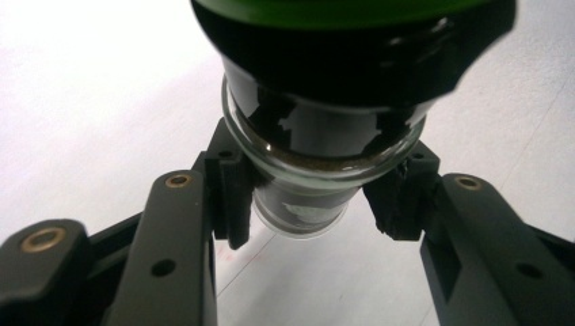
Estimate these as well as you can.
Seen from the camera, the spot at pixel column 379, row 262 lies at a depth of 173 millimeters.
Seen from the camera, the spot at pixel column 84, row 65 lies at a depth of 207 millimeters.
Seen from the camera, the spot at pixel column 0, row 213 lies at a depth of 162 millimeters.
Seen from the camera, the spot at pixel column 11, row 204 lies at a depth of 165 millimeters.
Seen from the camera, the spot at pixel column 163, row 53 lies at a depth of 219 millimeters.
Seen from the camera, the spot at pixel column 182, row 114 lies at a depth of 200 millimeters.
